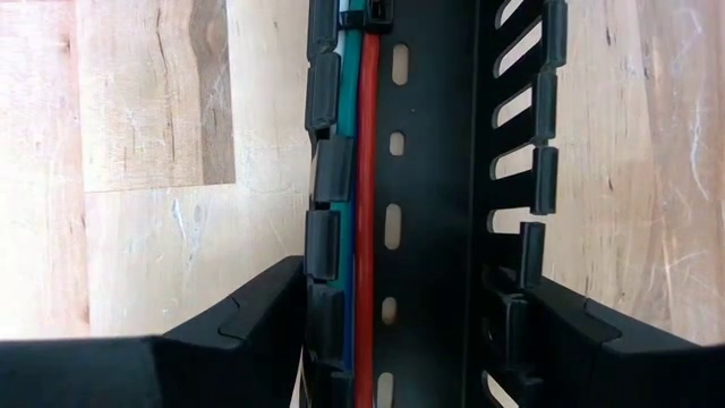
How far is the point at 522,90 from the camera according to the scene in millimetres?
83

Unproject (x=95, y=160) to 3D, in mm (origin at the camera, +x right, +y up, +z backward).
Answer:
(-77, 14, -103)

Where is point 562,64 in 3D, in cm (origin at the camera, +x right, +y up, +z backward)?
(4.1, 3.0, -7.5)

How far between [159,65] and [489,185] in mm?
100

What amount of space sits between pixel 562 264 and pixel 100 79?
14.7cm

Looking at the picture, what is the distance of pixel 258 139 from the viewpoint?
0.107 metres

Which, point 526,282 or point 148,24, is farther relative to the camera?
point 148,24

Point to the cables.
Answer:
[361,204]

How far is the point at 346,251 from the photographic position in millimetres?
87

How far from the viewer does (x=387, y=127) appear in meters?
0.100

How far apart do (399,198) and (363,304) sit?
3.0 centimetres

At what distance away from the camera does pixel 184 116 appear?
106 mm

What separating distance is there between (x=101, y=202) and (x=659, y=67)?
0.581 ft

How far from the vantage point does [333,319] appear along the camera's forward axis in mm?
75

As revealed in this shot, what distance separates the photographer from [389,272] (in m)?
0.100

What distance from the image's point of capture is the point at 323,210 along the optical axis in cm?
7.6

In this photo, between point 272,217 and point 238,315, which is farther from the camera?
point 272,217

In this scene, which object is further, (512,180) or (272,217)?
(272,217)
